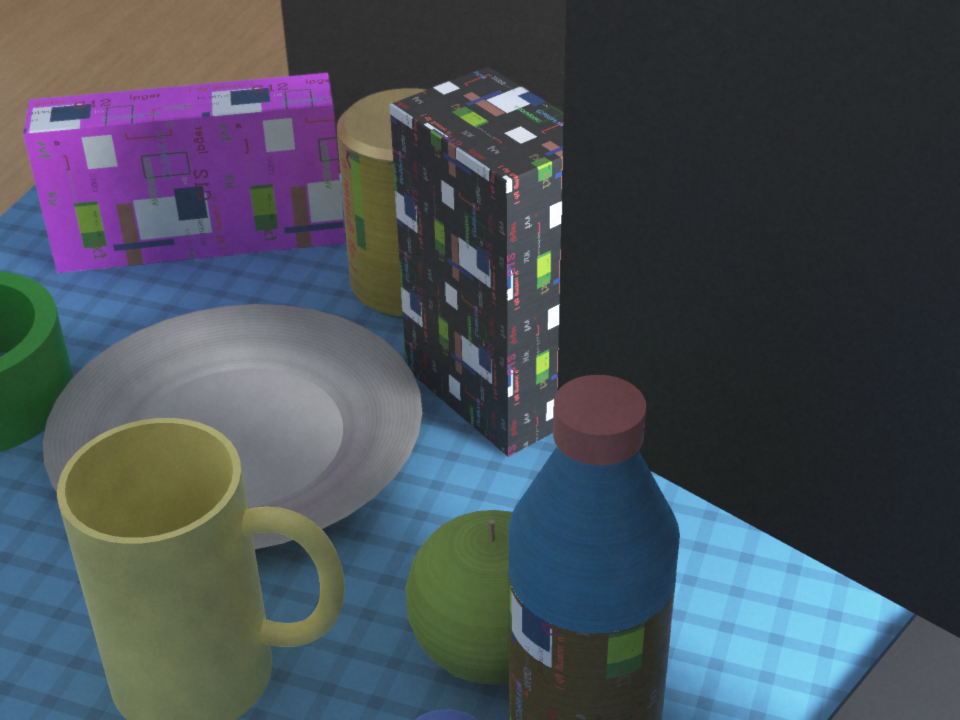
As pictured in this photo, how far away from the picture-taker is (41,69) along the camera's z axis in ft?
7.718

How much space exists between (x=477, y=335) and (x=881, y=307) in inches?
10.27

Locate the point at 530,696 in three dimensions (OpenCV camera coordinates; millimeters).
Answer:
(19, 123, 536)

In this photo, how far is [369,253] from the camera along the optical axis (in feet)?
2.633

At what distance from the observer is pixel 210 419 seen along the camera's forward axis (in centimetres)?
75.7

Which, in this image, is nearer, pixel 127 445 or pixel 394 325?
pixel 127 445

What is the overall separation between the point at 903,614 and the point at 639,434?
9.65 inches

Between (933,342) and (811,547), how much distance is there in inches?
4.71

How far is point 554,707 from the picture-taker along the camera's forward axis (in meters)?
0.529

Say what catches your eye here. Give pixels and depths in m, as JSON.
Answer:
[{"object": "mug", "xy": [187, 579], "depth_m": 0.553}, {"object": "bottle", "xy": [592, 567], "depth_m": 0.484}]

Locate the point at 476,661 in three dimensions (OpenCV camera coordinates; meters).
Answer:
(-0.001, 0.122, 0.591)

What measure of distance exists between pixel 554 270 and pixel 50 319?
266 millimetres

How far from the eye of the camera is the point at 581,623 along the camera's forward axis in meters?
0.497

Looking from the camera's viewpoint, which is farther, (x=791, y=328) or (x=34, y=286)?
(x=34, y=286)

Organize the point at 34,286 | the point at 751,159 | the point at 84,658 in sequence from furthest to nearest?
the point at 34,286 > the point at 84,658 > the point at 751,159

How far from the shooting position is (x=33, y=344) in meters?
0.736

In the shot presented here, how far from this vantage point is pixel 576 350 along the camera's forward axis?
0.604 m

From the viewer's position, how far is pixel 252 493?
713 mm
